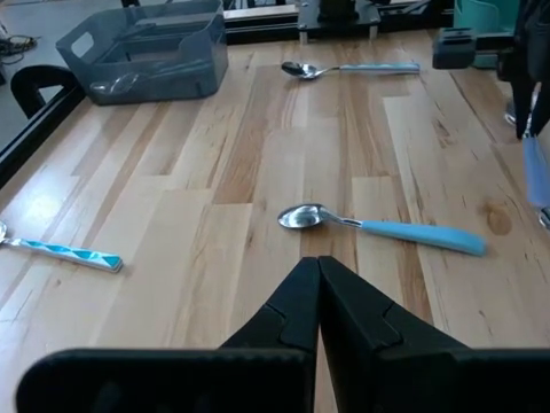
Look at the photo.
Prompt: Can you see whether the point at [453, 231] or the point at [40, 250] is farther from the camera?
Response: The point at [40, 250].

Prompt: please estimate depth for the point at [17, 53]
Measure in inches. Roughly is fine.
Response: ~130 inches.

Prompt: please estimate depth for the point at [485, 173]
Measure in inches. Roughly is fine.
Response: ~13 inches.

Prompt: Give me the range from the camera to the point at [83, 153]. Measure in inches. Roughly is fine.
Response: ~17 inches.

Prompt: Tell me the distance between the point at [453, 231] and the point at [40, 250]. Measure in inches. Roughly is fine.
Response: ~13 inches.

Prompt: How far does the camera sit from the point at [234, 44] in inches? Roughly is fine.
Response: ~24 inches.

